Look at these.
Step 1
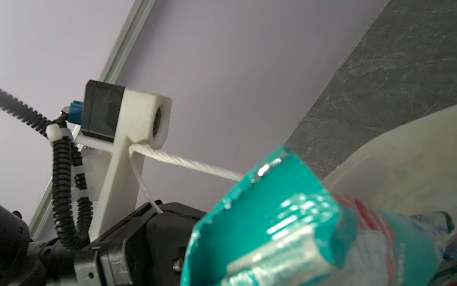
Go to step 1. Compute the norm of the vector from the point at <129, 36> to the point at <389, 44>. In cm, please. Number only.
44.9
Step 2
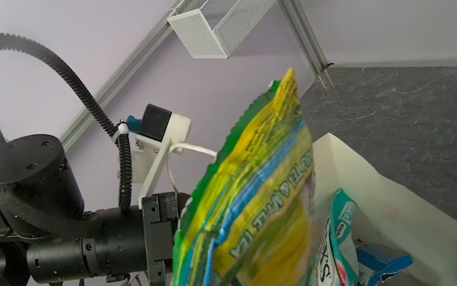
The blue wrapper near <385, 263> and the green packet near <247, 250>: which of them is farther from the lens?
blue wrapper
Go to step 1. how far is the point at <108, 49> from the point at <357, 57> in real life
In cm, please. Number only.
46.9
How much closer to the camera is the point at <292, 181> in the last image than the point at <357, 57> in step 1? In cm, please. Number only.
49.9
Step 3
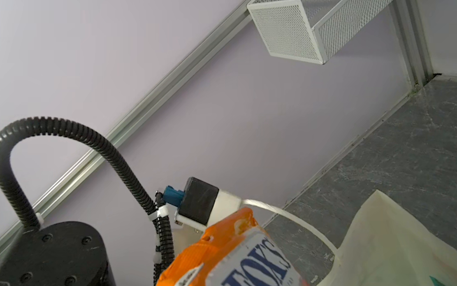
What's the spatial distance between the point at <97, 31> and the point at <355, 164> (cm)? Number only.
58.3
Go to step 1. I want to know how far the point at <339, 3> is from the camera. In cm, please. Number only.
61.6
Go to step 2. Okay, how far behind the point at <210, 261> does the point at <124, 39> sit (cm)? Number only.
50.9
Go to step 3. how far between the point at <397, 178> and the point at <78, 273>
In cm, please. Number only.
60.1
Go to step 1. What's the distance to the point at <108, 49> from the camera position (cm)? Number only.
49.2
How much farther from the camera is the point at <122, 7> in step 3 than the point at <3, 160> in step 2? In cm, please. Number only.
29.3
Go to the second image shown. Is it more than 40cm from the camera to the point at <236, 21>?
yes
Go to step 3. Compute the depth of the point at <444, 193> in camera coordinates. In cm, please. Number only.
53.3
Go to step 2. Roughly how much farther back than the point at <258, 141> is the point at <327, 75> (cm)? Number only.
73.2
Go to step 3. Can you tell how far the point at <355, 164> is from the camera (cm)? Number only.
67.0
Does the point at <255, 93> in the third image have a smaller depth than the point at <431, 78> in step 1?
no
